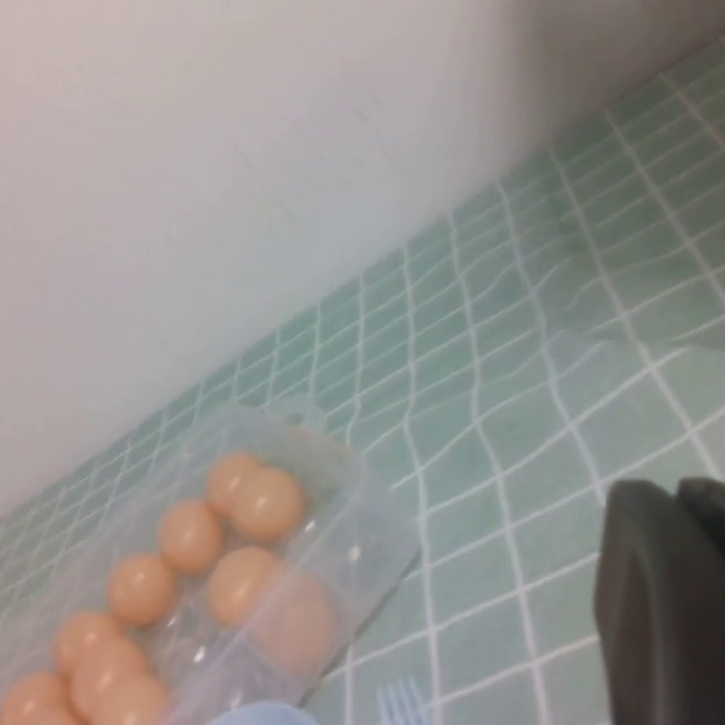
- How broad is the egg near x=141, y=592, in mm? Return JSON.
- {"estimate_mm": 41}
